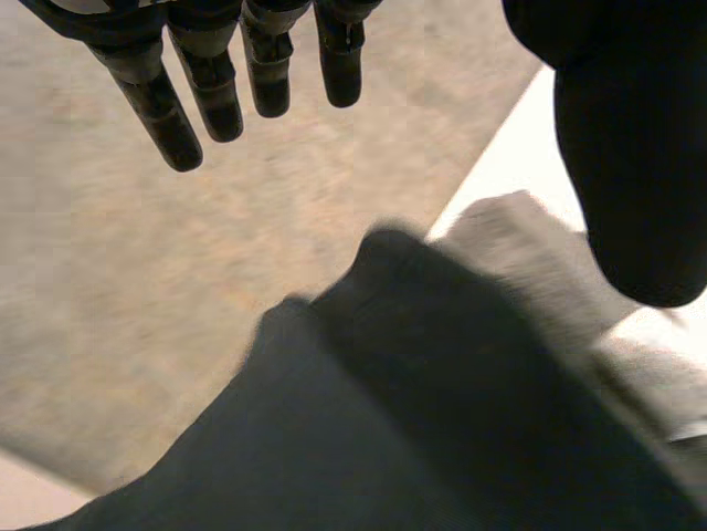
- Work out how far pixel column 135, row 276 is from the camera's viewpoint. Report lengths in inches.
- Around 18.4 inches.
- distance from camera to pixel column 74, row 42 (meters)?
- Around 0.439 meters.
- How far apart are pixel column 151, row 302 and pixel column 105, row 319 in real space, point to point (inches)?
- Around 1.9 inches.
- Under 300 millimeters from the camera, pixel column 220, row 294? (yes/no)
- No.
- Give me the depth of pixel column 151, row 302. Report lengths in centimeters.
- Around 47.4 centimeters.
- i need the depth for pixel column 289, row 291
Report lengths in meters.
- Around 0.514 meters.
